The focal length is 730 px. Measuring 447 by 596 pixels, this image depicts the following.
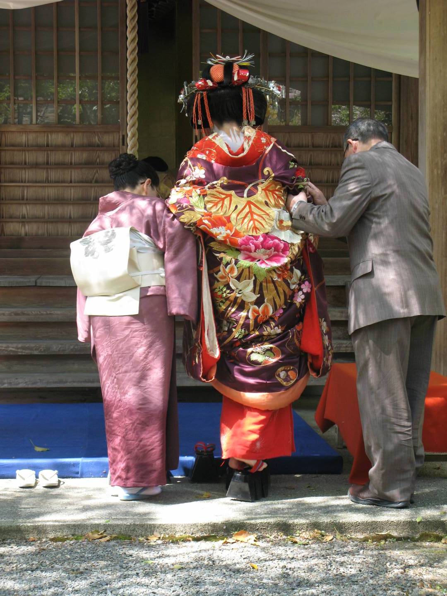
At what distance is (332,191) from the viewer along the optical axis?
7090 mm

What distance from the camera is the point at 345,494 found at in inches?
137

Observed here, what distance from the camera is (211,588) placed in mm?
2486

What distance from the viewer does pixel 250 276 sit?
335cm

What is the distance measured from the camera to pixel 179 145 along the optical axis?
372 inches

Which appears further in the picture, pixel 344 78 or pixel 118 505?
pixel 344 78

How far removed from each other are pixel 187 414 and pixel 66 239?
2.66 meters

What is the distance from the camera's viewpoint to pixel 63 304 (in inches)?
238

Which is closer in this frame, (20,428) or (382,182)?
(382,182)

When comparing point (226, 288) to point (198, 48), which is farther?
point (198, 48)

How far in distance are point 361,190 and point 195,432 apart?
190 centimetres

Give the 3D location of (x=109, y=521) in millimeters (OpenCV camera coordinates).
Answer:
(-479, 942, 3061)

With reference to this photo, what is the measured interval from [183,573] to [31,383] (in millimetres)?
3090

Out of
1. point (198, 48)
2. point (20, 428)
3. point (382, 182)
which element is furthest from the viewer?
point (198, 48)

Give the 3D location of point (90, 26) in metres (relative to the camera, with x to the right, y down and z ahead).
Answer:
(-1.26, -2.56, 6.86)

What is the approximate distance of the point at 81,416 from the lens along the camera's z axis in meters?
4.74

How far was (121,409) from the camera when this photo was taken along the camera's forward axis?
338cm

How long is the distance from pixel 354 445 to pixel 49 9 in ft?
17.2

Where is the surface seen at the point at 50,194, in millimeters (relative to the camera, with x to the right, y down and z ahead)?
(-1658, -989, 6949)

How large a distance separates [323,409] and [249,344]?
1006mm

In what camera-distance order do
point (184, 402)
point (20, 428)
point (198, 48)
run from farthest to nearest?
point (198, 48) > point (184, 402) > point (20, 428)

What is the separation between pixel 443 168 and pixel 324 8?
75.8 inches

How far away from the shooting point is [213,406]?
16.6 feet
